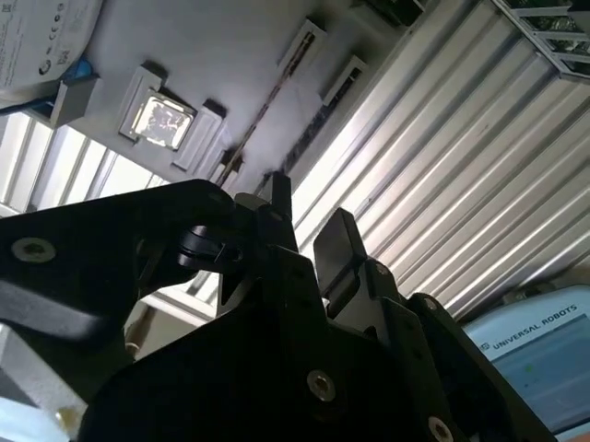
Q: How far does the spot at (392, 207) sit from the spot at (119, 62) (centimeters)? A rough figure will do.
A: 23 centimetres
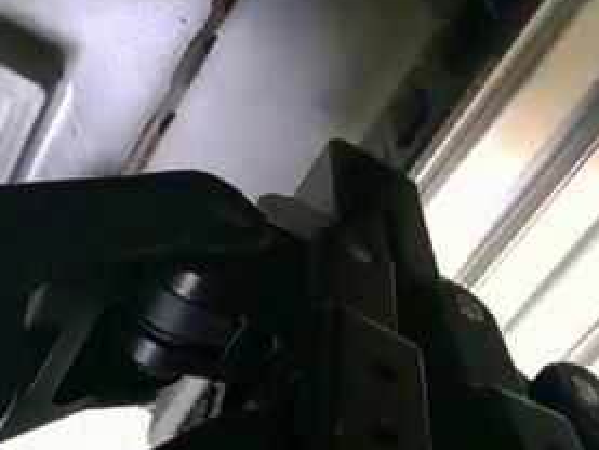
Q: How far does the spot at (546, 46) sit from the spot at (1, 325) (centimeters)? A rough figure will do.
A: 13 centimetres
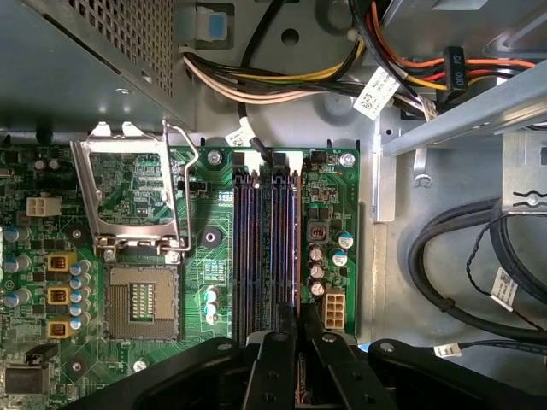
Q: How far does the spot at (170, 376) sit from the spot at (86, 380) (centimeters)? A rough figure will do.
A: 14 centimetres
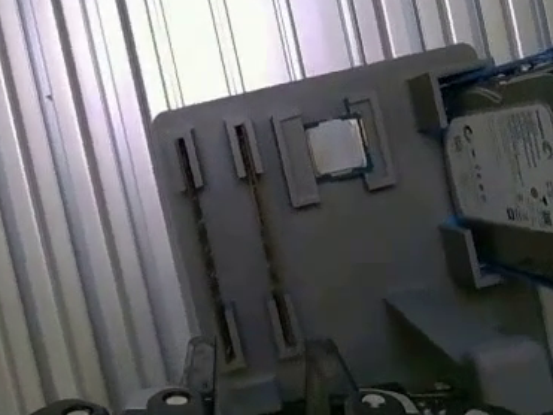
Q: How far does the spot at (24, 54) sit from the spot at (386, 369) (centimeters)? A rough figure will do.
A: 30 centimetres
